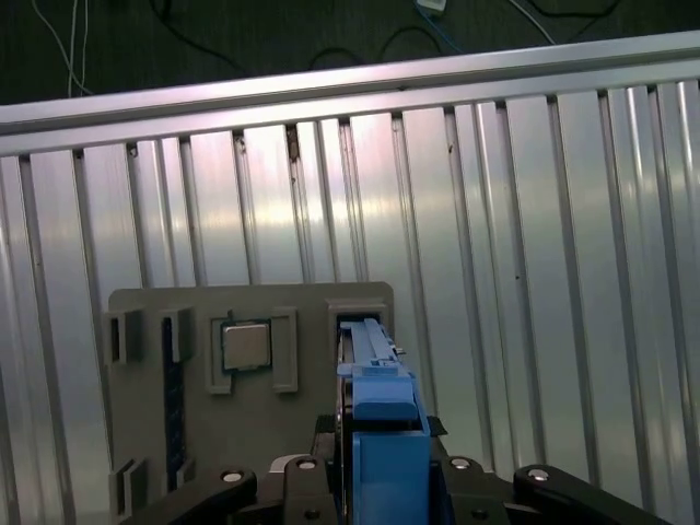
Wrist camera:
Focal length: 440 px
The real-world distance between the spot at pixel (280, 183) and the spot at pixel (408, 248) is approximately 4.2 inches.
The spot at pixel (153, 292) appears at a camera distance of 12.5 inches.
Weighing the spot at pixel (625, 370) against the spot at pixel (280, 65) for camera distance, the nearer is the spot at pixel (625, 370).
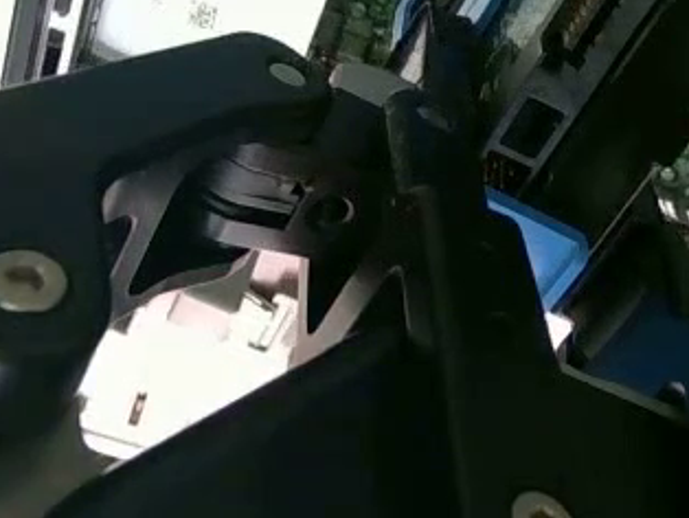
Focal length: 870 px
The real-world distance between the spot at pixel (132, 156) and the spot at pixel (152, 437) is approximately 25.6 inches.
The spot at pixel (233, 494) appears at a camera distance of 2.7 inches.
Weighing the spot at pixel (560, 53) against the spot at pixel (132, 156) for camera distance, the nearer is the spot at pixel (132, 156).
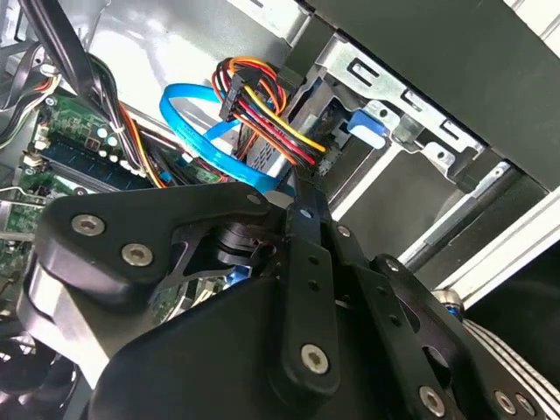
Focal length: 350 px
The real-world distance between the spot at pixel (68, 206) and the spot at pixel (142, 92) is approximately 9.7 inches.
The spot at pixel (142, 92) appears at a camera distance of 11.3 inches.
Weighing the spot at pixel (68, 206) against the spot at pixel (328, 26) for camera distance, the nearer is the spot at pixel (68, 206).
